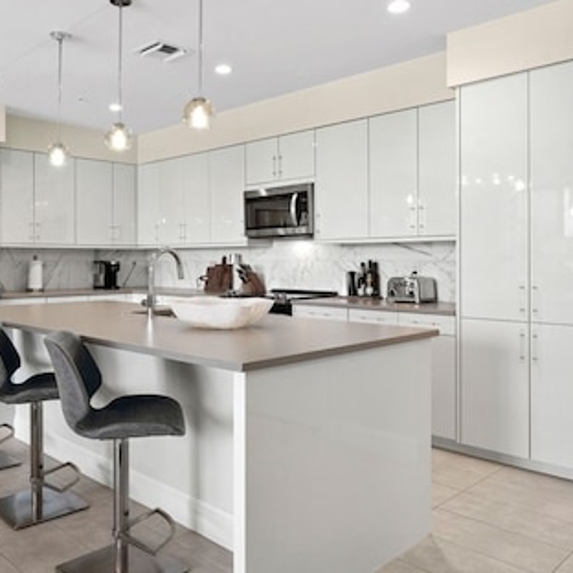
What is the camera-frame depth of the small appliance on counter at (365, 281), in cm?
497.3
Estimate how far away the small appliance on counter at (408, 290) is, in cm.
450.4
